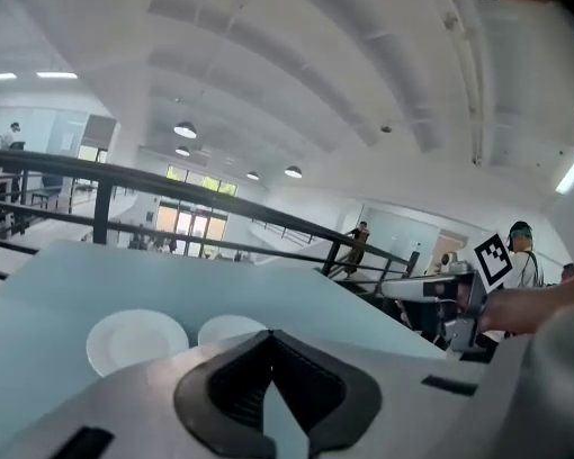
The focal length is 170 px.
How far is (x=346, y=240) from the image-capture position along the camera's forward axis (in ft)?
4.448

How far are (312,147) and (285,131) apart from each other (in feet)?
3.719

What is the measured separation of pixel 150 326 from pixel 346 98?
443.3 cm

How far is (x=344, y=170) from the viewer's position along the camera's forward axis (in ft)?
17.182

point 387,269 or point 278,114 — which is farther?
point 278,114

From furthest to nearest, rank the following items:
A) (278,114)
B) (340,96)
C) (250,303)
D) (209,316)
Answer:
(278,114), (340,96), (250,303), (209,316)

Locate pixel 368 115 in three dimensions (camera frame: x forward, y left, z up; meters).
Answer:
(3.426, -1.877, 2.607)

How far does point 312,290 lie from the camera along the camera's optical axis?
699 millimetres

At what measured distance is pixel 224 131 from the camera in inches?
218.61

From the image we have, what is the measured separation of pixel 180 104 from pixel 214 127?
4.800 feet

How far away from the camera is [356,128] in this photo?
13.216ft

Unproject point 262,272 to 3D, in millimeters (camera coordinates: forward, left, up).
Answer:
(686, 99, -180)

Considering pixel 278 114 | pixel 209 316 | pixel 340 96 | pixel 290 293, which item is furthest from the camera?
pixel 278 114

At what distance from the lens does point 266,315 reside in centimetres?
40.2

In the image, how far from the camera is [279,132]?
202.97 inches

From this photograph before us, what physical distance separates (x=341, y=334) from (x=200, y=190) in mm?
738

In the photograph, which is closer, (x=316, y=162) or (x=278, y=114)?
(x=278, y=114)

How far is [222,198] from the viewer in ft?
2.374

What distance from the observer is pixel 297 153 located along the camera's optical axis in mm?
6332

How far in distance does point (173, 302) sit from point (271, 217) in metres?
0.665

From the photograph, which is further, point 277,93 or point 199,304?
point 277,93

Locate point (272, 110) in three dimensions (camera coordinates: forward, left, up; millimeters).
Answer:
(4245, 315, 3264)

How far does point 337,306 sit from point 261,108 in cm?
516.4
